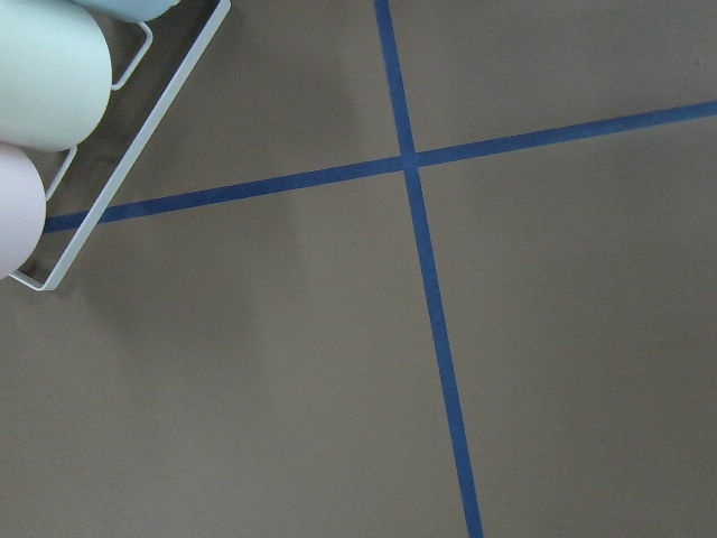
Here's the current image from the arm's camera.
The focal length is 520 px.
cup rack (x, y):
x=140, y=147
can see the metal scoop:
no
